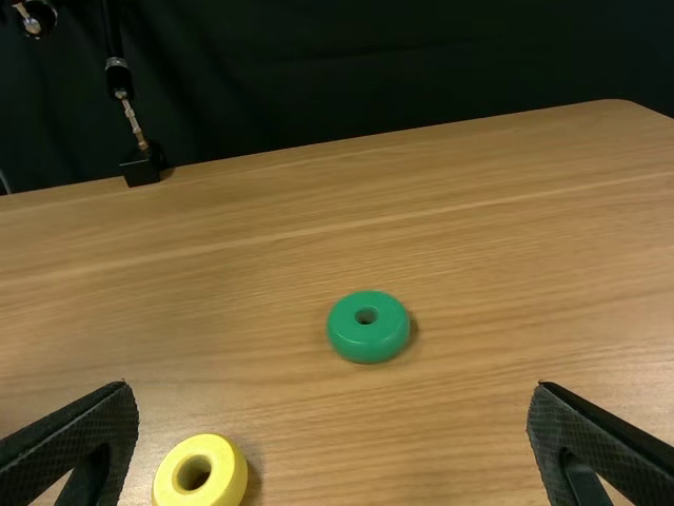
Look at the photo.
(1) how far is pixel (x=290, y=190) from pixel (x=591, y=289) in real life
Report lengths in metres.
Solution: Around 0.327 m.
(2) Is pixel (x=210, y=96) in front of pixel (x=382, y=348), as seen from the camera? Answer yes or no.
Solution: No.
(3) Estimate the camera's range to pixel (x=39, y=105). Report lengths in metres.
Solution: Around 0.664 m.
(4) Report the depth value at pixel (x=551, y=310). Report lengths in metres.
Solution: Around 0.292 m.
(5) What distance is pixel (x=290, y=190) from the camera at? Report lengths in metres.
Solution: Around 0.495 m.
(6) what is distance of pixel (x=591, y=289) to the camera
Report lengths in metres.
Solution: Around 0.303 m.
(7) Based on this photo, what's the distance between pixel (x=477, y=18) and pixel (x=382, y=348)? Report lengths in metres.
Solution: Around 0.558 m.
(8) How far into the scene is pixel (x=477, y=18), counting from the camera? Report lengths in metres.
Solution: Around 0.597 m.
